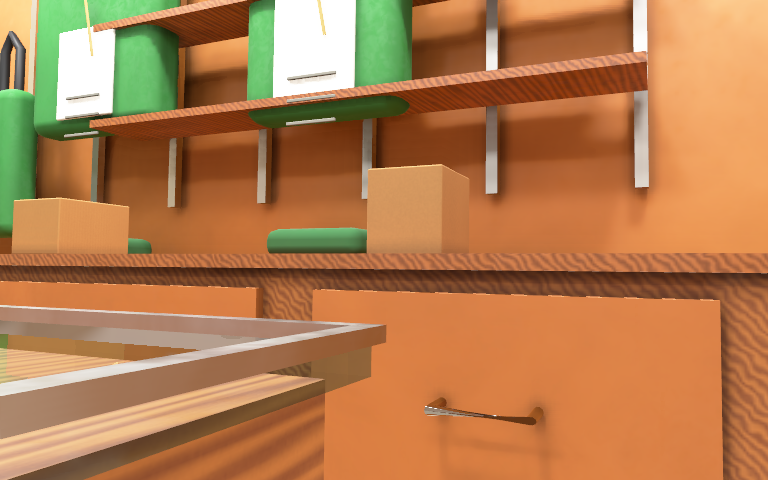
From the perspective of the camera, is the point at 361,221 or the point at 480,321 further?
the point at 361,221

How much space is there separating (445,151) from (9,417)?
2.082 meters

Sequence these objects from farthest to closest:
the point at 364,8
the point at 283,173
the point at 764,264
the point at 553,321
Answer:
the point at 283,173, the point at 364,8, the point at 553,321, the point at 764,264

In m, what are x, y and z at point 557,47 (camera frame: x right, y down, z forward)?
(0.599, -0.664, 2.094)

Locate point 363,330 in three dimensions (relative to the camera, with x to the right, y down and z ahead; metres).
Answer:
(-0.017, 0.076, 0.508)

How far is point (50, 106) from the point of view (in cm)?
262.5

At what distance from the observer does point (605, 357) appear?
1157 millimetres

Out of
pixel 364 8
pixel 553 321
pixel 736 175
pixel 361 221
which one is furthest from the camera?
pixel 361 221

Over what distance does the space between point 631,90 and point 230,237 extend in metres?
1.670

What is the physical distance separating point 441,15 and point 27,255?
162.9cm

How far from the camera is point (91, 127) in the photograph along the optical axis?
2488 mm

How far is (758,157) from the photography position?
1833 millimetres

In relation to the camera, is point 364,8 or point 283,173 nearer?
point 364,8

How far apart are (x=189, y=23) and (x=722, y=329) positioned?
216.4 cm

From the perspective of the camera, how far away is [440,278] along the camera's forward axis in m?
1.330

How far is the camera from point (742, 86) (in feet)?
6.103

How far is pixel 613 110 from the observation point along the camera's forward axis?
2009mm

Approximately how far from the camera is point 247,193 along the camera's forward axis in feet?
8.508

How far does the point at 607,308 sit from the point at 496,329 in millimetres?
220

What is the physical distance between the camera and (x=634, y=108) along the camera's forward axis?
1.930 metres

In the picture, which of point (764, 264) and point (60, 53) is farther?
point (60, 53)

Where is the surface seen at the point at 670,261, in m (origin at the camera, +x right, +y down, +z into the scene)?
(0.529, 0.040, 1.120)

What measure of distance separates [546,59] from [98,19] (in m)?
1.830
